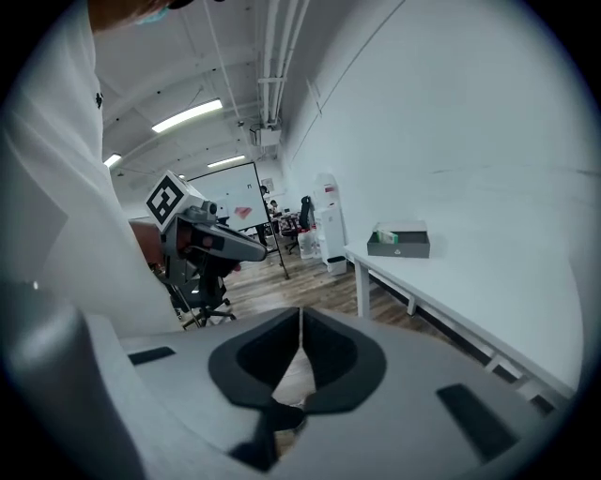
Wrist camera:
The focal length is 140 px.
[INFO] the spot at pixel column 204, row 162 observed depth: 384 cm
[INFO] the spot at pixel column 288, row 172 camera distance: 377 cm
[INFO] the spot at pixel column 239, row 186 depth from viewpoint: 175 cm
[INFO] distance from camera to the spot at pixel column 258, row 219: 187 cm
